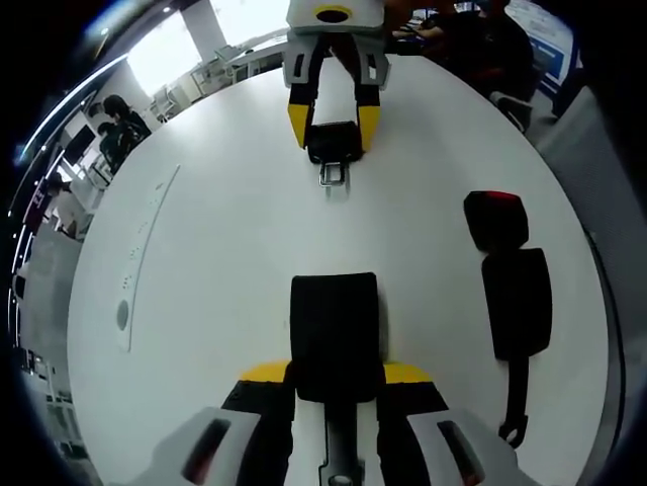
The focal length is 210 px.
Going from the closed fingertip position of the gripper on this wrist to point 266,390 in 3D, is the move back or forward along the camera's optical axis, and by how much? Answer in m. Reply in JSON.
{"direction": "back", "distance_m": 0.044}

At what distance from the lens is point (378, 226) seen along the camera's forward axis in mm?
163

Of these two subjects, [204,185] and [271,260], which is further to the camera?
[204,185]

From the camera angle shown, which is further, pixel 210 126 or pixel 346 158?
pixel 210 126

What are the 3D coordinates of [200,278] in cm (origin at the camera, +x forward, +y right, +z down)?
(17.1, -12.4, 1.8)

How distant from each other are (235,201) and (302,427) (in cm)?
21.2

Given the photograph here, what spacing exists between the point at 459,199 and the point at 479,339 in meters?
0.118

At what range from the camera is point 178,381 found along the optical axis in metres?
0.134

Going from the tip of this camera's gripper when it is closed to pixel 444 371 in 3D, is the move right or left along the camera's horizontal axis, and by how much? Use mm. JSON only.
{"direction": "right", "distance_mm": 70}

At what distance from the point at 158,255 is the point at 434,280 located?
0.290 meters

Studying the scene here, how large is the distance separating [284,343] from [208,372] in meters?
0.076

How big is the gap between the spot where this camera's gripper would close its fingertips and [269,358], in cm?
5.4

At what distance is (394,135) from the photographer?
0.678ft

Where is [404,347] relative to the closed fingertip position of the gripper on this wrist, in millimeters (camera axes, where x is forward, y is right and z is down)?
(10, 43, -1)

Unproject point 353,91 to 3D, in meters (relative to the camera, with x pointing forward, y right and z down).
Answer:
(0.270, 0.032, -0.273)

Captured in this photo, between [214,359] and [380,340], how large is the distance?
0.130m

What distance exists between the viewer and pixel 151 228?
0.219 meters

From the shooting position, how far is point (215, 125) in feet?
1.004

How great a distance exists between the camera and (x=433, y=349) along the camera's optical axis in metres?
0.122

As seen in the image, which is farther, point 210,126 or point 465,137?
point 210,126

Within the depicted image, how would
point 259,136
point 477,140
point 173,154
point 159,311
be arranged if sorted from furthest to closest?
point 173,154 → point 259,136 → point 477,140 → point 159,311

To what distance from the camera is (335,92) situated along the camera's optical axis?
276 millimetres

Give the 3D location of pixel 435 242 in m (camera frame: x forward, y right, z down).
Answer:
(0.151, 0.078, -0.013)

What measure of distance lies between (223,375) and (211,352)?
21 millimetres

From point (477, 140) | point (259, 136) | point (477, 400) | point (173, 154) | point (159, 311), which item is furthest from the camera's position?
point (173, 154)

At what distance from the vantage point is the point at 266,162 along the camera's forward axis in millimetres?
217

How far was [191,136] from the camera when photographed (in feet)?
1.039
